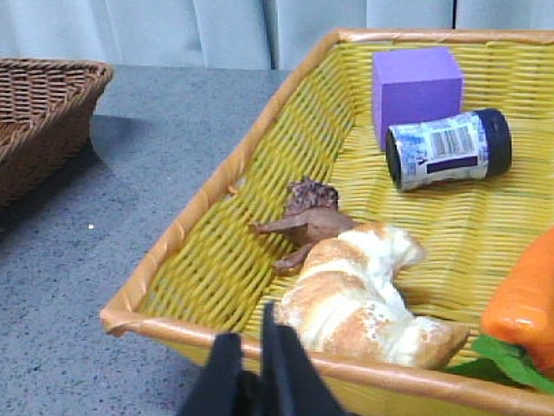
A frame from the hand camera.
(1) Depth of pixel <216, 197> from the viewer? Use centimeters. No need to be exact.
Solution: approximately 41 centimeters
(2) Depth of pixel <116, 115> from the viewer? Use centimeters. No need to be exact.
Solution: approximately 68 centimeters
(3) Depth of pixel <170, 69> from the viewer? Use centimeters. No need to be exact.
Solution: approximately 79 centimeters
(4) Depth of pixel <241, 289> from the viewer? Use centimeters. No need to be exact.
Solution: approximately 39 centimeters
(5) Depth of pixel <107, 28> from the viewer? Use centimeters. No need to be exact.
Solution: approximately 80 centimeters
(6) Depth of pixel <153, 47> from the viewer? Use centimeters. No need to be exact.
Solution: approximately 79 centimeters
